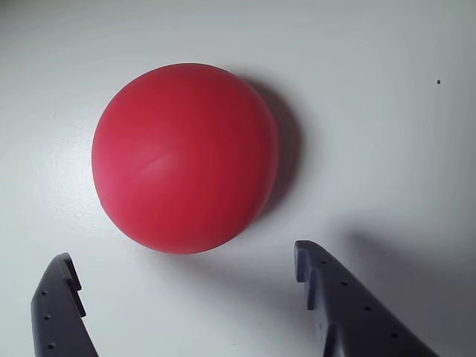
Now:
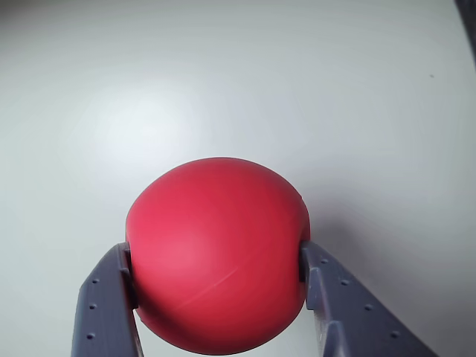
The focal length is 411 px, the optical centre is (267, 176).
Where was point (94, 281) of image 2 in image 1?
on the gripper
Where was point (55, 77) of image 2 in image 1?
out of view
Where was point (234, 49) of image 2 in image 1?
[112, 88]
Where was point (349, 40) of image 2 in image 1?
[289, 40]
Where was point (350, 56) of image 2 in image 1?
[294, 66]
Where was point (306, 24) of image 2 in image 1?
[215, 27]
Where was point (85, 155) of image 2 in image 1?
out of view
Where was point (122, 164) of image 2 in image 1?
[8, 271]
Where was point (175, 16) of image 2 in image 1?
[36, 54]
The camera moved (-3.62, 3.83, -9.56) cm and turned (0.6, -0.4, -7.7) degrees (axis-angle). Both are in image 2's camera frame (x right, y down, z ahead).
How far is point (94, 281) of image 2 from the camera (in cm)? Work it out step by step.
Match in image 1: it moves with the camera, so can't triangulate
Depth by eye ≈ 9.9 cm
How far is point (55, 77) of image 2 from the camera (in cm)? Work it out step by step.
Match in image 1: out of view, so can't triangulate
Depth by eye ≈ 24.9 cm
